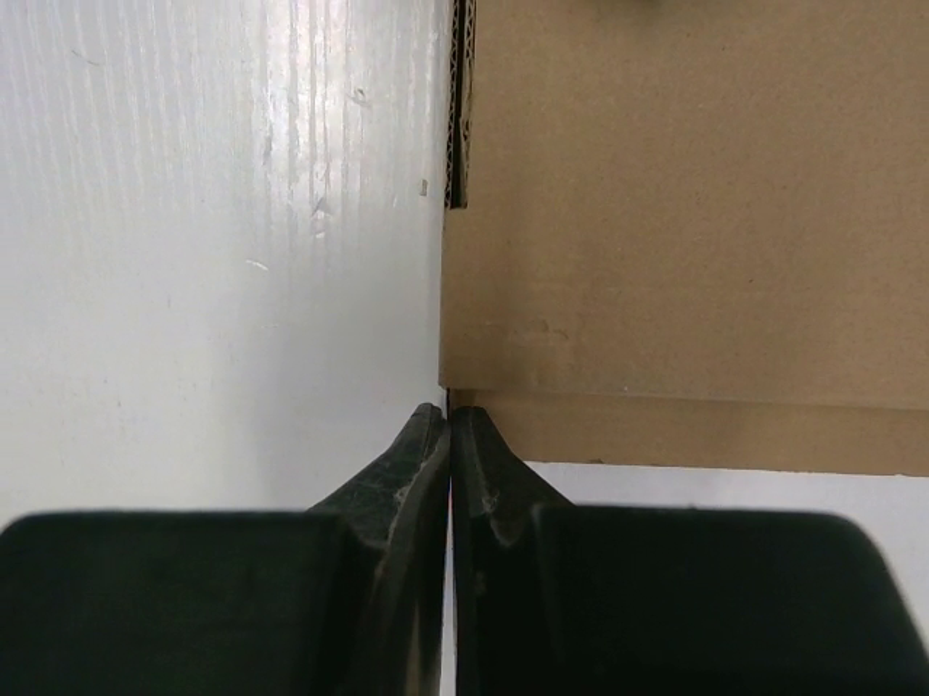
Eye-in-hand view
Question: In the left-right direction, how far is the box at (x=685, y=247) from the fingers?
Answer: Around 5.1 centimeters to the right.

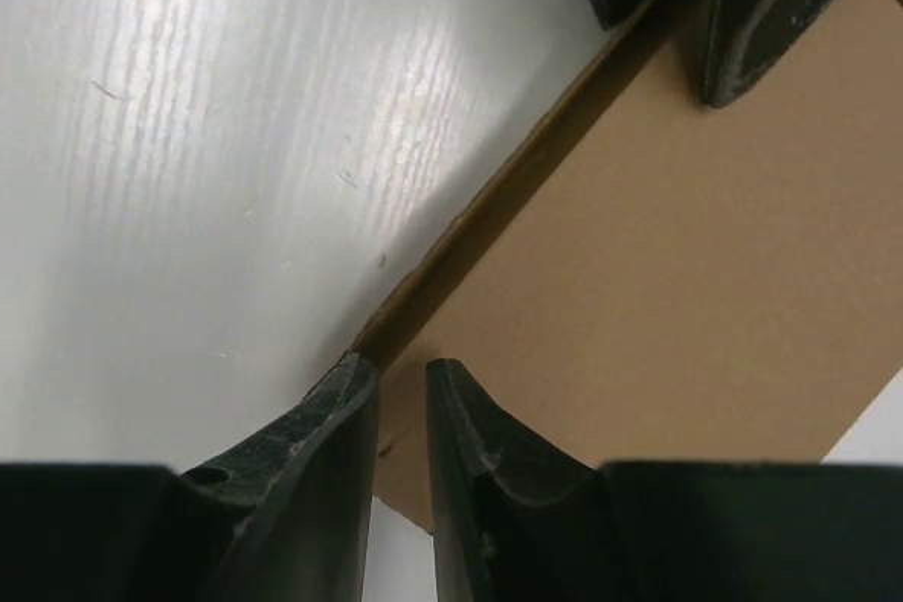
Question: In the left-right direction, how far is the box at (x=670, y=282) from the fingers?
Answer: Around 7.4 centimeters to the right.

